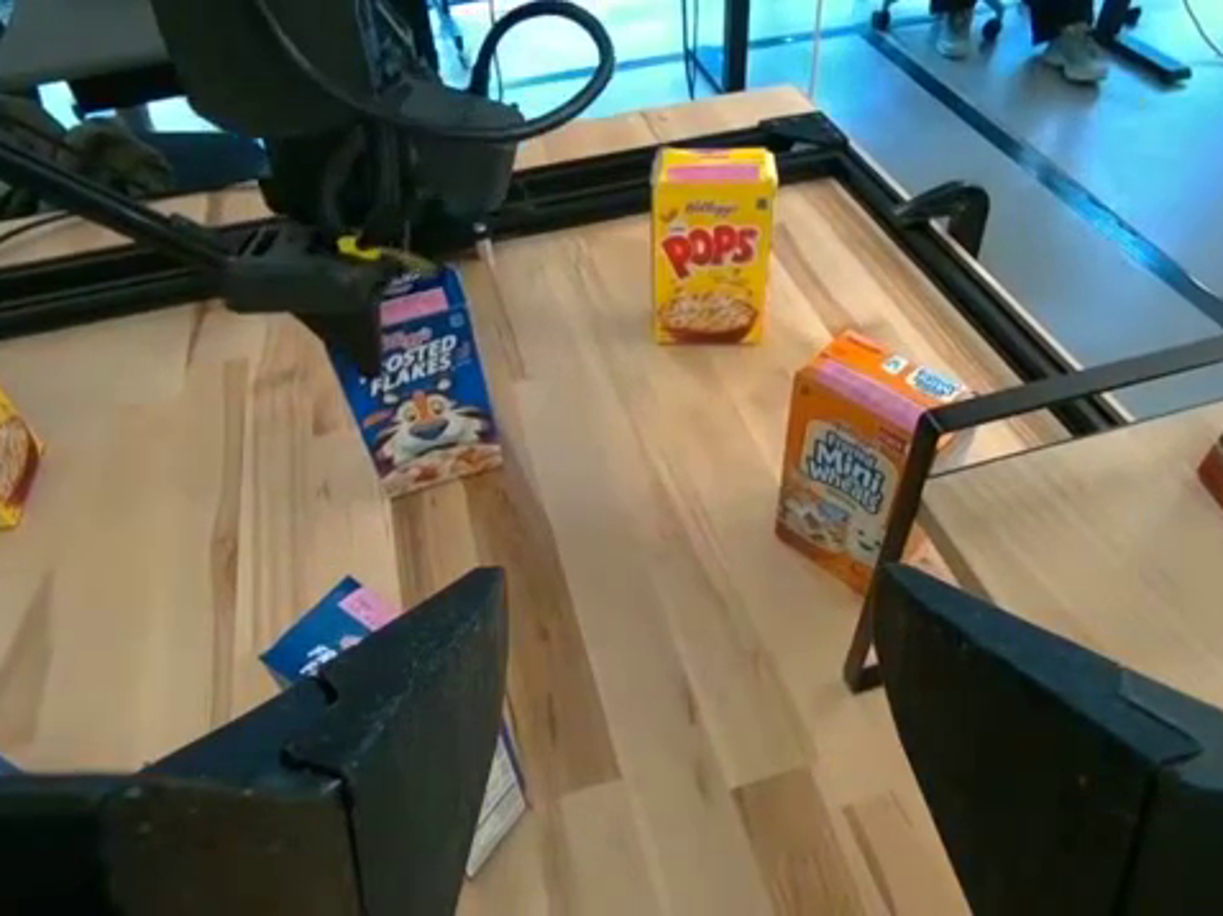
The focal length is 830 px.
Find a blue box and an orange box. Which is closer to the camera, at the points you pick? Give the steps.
Blue box: pixel (420, 405), depth ≈ 45.4 cm
Orange box: pixel (866, 392), depth ≈ 35.9 cm
Comparison: 35.9 < 45.4
Closer: orange box
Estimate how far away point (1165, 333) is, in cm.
187.4
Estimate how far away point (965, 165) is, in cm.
242.2
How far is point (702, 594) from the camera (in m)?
0.441
